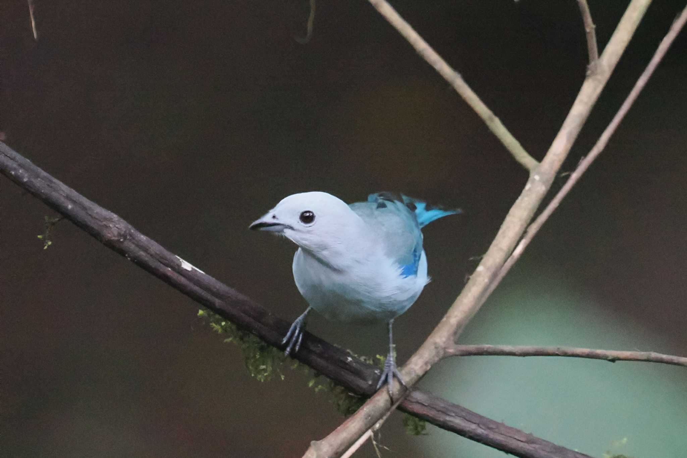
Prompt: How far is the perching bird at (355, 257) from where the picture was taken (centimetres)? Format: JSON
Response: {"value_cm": 39.4}

